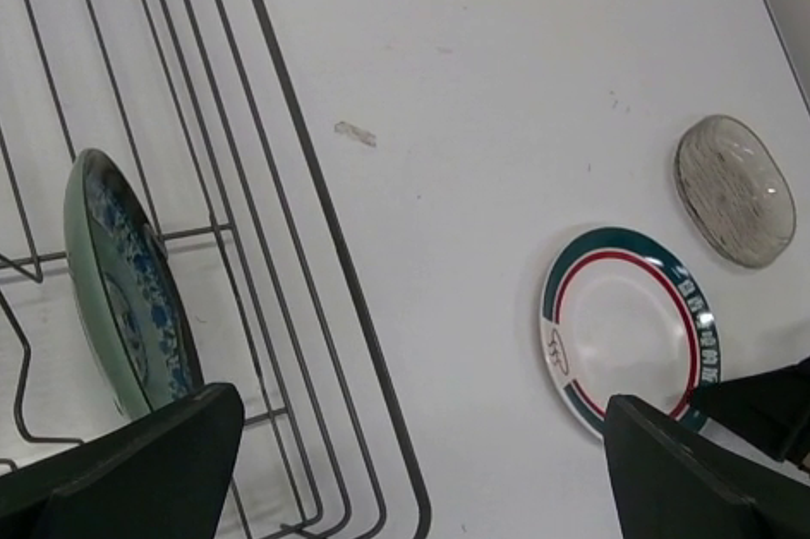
The arm's lateral step to align the jaws with the rack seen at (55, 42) is 22.2 cm left.
The gripper's remaining advance to be level with the rack is 28.8 cm.
